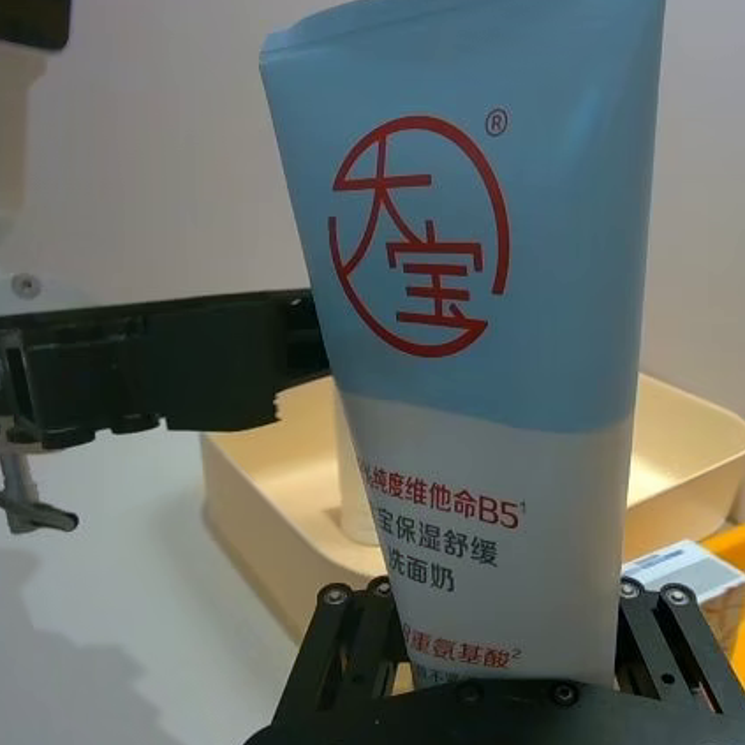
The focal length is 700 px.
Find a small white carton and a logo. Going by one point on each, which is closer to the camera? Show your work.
Small white carton: at (685, 562), depth ≈ 29.4 cm
Logo: at (427, 258), depth ≈ 10.4 cm
Comparison: 10.4 < 29.4
Closer to the camera: logo
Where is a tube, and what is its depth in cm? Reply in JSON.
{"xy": [465, 118], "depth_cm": 9.4}
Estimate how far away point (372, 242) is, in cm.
10.7
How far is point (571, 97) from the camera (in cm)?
8.9
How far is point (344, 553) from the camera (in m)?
0.46
